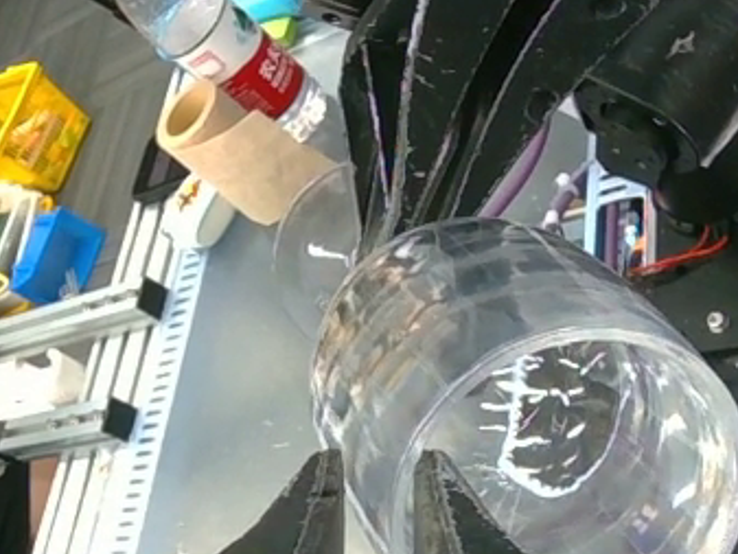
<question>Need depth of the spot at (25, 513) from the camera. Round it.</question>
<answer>1.01 meters</answer>
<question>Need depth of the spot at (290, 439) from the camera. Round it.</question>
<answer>0.63 meters</answer>
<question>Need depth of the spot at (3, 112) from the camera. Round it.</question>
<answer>2.88 meters</answer>
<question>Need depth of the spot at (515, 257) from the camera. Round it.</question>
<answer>0.18 meters</answer>
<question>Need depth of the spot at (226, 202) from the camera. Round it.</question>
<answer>0.77 meters</answer>
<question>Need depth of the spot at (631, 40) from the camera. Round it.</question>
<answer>0.41 meters</answer>
